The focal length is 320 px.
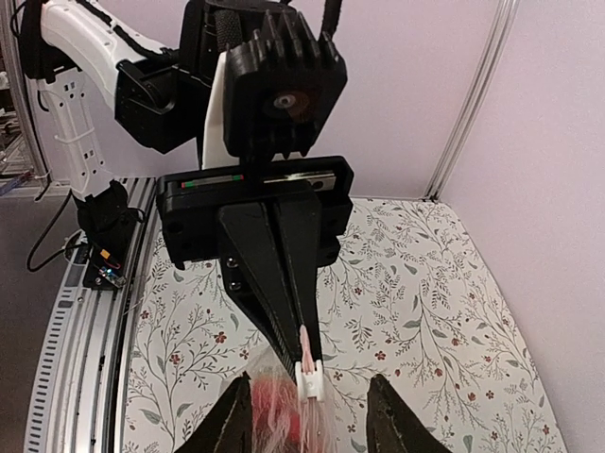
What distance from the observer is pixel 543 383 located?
1.481ft

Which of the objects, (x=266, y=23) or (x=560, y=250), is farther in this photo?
(x=560, y=250)

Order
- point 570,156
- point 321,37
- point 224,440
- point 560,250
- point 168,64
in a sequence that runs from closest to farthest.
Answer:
point 224,440, point 321,37, point 168,64, point 570,156, point 560,250

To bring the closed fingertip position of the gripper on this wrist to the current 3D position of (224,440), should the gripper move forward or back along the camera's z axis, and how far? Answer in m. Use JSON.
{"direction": "back", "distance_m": 0.031}

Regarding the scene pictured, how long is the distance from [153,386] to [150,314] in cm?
12.0

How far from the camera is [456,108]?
68.8cm

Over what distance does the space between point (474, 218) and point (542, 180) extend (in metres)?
0.22

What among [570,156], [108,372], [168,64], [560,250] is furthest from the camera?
[560,250]

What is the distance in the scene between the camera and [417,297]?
565 millimetres

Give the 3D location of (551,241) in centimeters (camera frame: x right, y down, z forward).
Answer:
(46.3, 3.1, 48.0)

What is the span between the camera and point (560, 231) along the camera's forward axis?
461mm

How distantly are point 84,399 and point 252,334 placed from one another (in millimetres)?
277

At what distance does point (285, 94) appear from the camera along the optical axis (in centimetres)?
9.1

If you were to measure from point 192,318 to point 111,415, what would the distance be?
0.653 ft

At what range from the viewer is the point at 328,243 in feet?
0.62

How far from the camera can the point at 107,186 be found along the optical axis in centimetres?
42.7

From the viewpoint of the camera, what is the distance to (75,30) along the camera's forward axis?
0.716 feet

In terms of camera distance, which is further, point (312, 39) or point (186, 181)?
point (186, 181)

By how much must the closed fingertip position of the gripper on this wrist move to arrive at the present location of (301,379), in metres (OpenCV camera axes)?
(-0.003, 0.006, 0.018)

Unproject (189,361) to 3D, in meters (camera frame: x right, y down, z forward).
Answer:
(-0.165, 0.198, 0.415)

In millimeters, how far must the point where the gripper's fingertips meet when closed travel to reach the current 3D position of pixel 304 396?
21

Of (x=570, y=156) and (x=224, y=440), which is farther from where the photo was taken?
(x=570, y=156)

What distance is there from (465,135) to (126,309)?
32.31 inches

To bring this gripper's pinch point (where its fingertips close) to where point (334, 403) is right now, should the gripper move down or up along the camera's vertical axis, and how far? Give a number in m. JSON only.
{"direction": "down", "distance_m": 0.199}

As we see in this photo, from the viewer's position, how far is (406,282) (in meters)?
0.59

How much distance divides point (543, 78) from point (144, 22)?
30.45 inches

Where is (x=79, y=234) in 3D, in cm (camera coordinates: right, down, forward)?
(-44.9, 2.0, 53.9)
